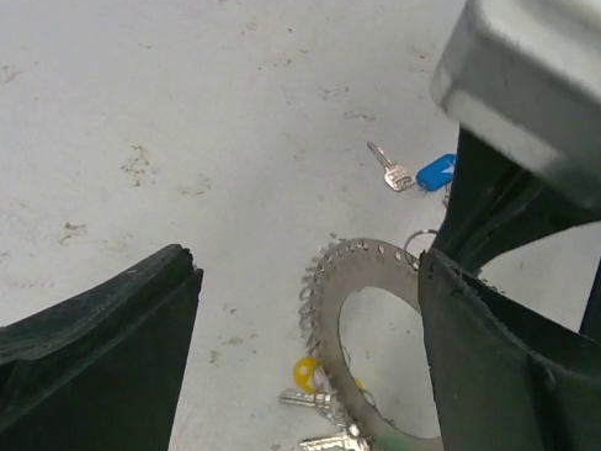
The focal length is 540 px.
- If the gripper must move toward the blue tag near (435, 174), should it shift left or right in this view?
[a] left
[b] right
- b
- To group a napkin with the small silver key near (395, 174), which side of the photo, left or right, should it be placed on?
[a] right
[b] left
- a
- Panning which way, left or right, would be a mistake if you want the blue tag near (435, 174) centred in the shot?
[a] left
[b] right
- a
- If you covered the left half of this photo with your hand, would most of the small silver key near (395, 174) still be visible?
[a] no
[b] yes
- b
